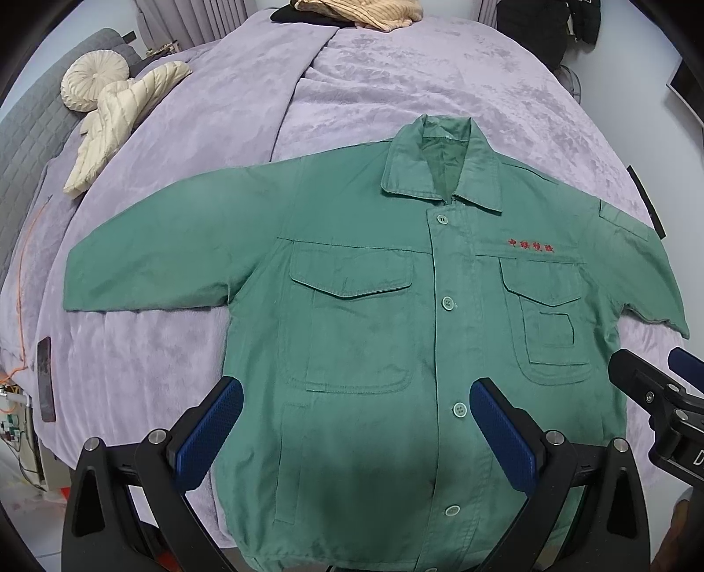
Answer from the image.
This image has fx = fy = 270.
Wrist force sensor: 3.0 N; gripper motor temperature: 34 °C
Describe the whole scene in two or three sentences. A green work jacket with a collar, chest pockets and small red lettering lies flat on a bed with a soft lavender cover. A cream knitted item and a round cream cushion are near the grey headboard at the upper left, and more folded fabric sits at the far side. Black gripper parts with blue pads reach in from the bottom and right edges.
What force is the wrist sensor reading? The wrist sensor is reading 3.0 N.
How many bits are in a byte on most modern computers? Eight bits
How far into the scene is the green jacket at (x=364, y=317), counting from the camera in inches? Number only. 10.5
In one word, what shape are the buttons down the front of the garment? Round
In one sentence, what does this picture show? A green button-up jacket is spread out on a bed with a pale purple cover, with black and blue gripper parts in the foreground.
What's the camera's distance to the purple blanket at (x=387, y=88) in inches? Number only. 15.9
